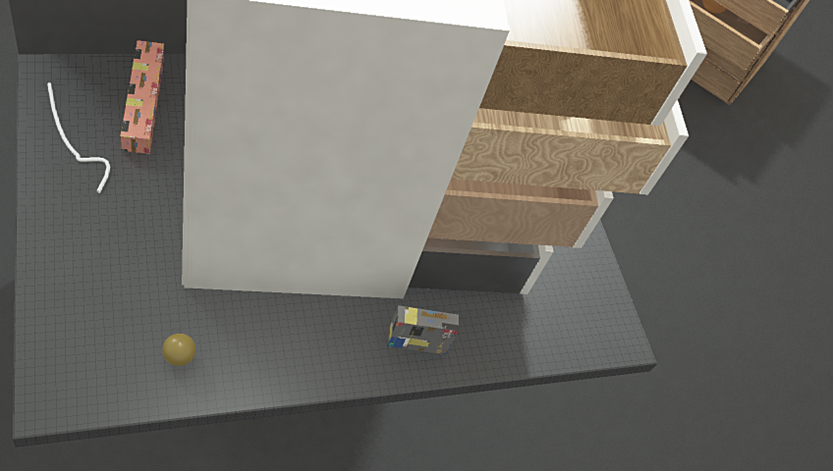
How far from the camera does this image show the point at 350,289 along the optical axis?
1.342m

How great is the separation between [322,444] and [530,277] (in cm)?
83.5

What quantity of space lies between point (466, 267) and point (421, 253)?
0.078 m

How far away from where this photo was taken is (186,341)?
1.214 metres

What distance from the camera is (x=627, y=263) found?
2.480m

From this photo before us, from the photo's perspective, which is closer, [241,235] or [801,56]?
[241,235]

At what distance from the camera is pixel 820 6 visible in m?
3.361

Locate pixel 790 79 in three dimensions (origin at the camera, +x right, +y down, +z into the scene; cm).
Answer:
(124.6, -51.9, 307.9)

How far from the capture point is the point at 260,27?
91.5cm

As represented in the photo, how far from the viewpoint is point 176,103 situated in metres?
1.491

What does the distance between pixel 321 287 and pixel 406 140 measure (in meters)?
0.341

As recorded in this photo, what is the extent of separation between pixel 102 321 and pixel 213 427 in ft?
2.576

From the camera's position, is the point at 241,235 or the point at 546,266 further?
the point at 546,266

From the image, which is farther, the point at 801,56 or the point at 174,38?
the point at 801,56

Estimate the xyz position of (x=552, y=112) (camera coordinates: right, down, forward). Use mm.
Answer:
(158, -143, 1072)

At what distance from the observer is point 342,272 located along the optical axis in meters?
1.300

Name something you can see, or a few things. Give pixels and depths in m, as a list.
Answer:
- ball [179,349]: 1.206 m

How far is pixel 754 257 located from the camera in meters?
2.591
